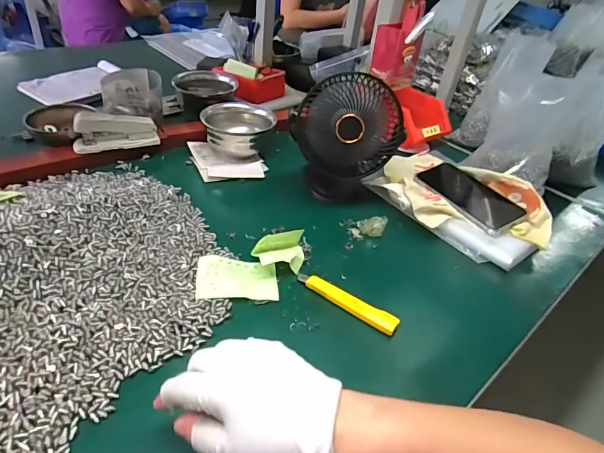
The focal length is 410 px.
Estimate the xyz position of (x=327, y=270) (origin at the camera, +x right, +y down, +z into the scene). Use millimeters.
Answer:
(31, 55, 516)

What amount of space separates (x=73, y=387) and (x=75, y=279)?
0.431 feet

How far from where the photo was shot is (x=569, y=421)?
1.923 metres

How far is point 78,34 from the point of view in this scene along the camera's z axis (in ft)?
7.339

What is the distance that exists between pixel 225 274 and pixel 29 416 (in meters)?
0.222

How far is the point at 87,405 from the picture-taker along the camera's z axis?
347 millimetres

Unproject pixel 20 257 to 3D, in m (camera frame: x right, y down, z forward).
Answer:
(-0.301, 0.033, 0.440)

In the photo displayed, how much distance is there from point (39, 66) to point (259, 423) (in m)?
1.091

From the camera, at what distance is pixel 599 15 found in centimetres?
140.0

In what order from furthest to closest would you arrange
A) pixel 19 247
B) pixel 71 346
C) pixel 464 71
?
pixel 464 71, pixel 19 247, pixel 71 346

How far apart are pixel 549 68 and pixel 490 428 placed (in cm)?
147.4

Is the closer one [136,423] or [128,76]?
[136,423]

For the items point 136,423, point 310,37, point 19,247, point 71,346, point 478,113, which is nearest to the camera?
point 136,423

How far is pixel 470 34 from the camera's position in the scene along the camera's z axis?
880 millimetres

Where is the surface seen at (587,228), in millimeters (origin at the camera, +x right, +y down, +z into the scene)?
(457, 2, 660)

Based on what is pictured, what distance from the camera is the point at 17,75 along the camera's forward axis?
916 millimetres

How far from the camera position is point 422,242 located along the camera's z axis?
0.574 m

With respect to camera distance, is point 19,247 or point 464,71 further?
point 464,71

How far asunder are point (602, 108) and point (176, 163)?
711 mm

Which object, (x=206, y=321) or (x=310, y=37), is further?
(x=310, y=37)

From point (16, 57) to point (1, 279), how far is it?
2.776 feet

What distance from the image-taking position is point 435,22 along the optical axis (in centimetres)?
168.1

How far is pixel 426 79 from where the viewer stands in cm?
101.9
